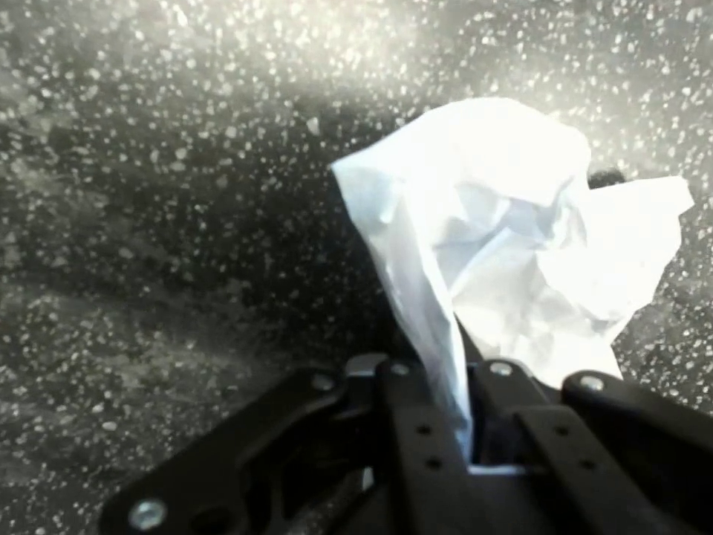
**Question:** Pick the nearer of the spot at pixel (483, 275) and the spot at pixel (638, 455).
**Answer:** the spot at pixel (638, 455)

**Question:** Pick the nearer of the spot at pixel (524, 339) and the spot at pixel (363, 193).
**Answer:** the spot at pixel (363, 193)

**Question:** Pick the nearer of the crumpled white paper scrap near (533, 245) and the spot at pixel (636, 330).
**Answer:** the crumpled white paper scrap near (533, 245)

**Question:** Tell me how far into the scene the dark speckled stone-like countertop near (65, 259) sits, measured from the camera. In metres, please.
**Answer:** approximately 0.148 m

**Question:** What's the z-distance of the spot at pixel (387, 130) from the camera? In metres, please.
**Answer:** approximately 0.156 m

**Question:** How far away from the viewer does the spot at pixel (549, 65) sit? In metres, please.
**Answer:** approximately 0.160 m

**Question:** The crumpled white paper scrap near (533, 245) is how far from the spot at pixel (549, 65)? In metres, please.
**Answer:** approximately 0.052 m

